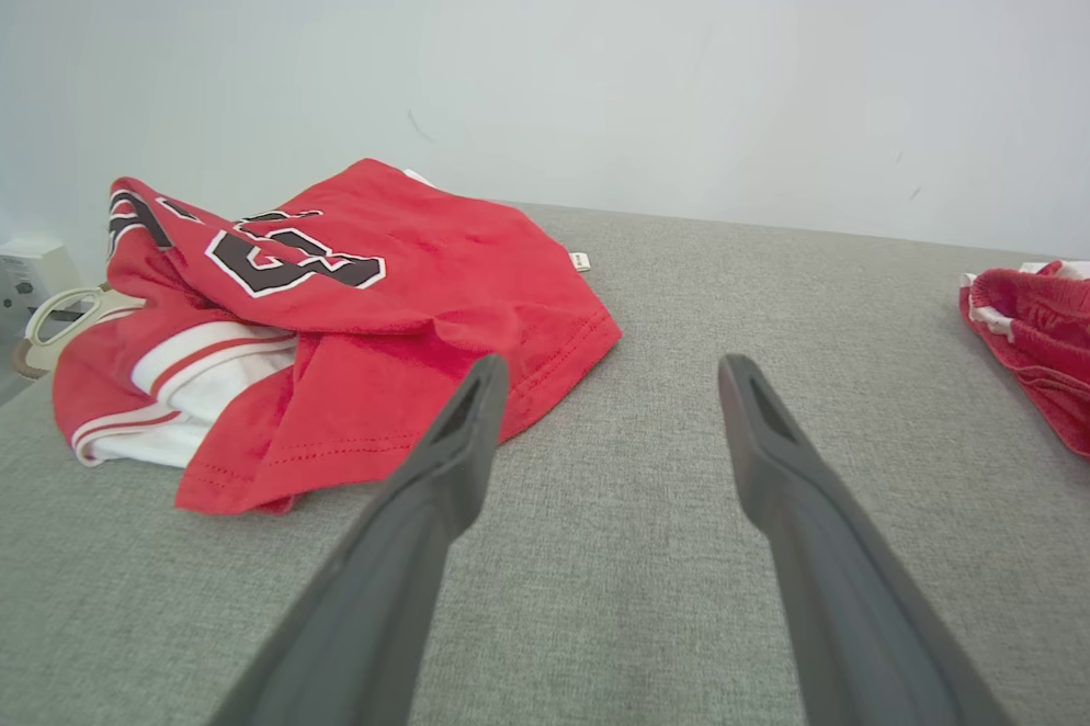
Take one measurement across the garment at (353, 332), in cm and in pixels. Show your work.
Physical size ≈ 24.5 cm
Edge pixels: (60, 354), (609, 314)
Size in pixels = √((609 - 60)² + (354 - 314)²) = 550 px
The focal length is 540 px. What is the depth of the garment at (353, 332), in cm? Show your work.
Depth = focal length · physical size / size in pixels = 540 · 24.5 / 550 = 24.1 cm
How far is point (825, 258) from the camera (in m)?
0.380
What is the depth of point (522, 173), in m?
0.610
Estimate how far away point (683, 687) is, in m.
0.153
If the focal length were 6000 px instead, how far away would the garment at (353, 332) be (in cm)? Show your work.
Depth = focal length · physical size / size in pixels = 6000 · 24.5 / 550 = 267.3 cm
